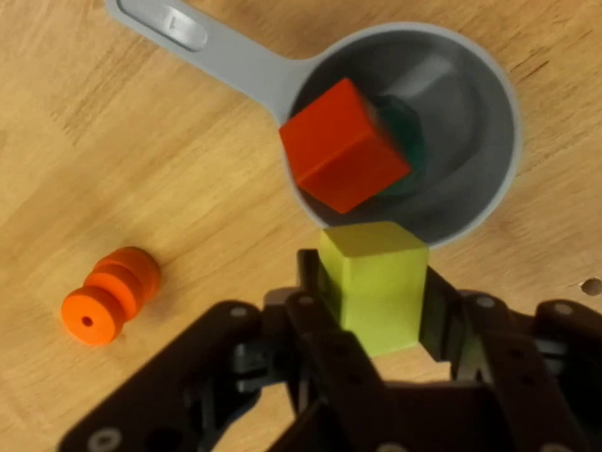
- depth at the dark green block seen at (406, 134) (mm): 199
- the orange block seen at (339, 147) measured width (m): 0.033
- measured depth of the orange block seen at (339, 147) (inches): 6.1
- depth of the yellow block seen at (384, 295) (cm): 14.2
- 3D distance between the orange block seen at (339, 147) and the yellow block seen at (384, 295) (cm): 5.1
